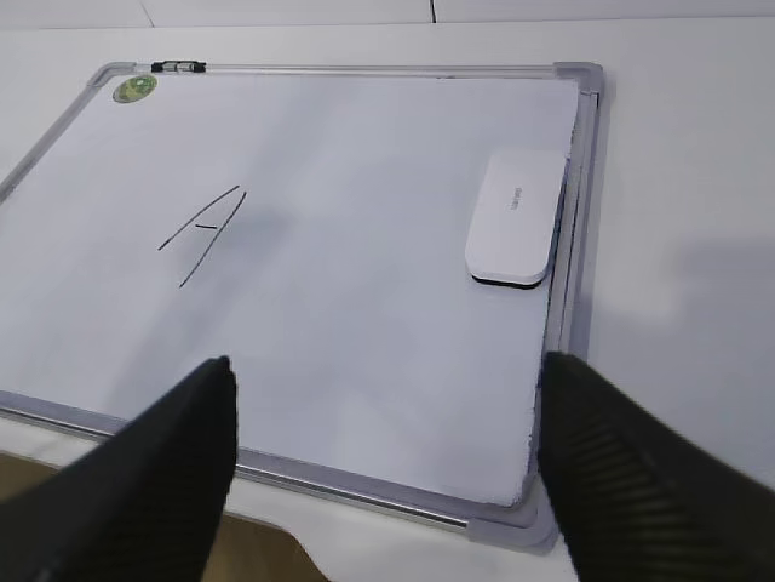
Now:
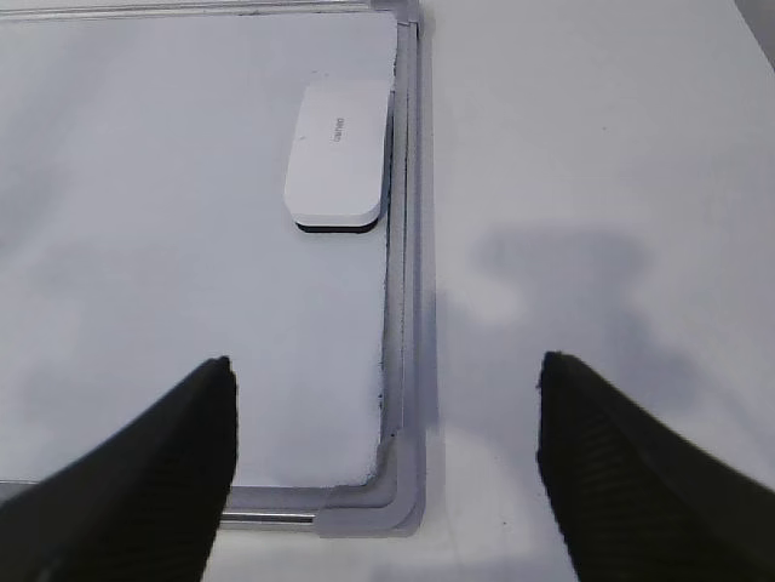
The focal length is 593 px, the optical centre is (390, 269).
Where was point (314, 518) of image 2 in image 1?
[467, 524]
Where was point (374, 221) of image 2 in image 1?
[539, 281]
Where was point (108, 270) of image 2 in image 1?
[323, 297]
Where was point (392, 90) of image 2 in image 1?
[568, 158]
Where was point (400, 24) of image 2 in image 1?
[581, 93]
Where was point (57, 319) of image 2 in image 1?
[286, 331]
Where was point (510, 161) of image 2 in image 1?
[673, 236]
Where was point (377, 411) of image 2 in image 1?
[526, 448]
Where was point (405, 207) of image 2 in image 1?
[567, 271]
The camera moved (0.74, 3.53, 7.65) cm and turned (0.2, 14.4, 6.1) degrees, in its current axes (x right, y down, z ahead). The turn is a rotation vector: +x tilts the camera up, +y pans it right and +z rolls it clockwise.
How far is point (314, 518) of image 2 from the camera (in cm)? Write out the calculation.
In image 1: (467, 524)
Lens distortion: small
Corrected for the turn = (467, 524) rotated by (-0.2, -14.4, -6.1) degrees = (344, 523)
Shift in x = 344 − 314 = 30 px
Pixels from centre = 344 − 390 = -46 px
Depth = (focal length × move right − pixels from centre × move ahead) ÷ shift = (593 × 0.74 − (-46) × 7.65) ÷ 30 = (438.82 − (-351.9)) ÷ 30 = 790.72 ÷ 30 = 26.4 cm
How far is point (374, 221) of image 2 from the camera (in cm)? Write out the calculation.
In image 1: (539, 281)
Lens distortion: small
Corrected for the turn = (539, 281) rotated by (-0.2, -14.4, -6.1) degrees = (388, 275)
Shift in y = 275 − 221 = 54 px
Pixels from centre = 275 − 269 = 6 px
Depth = (focal length × move down − pixels from centre × move ahead) ÷ shift = (593 × 3.53 − 6 × 7.65) ÷ 54 = (2093.29 − 45.9) ÷ 54 = 2047.39 ÷ 54 = 37.9 cm
